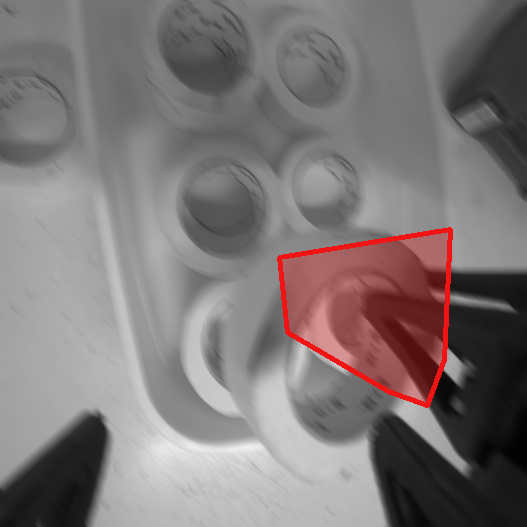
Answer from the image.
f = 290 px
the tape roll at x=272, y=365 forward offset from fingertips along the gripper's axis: 0.035 metres
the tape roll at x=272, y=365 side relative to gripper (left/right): right
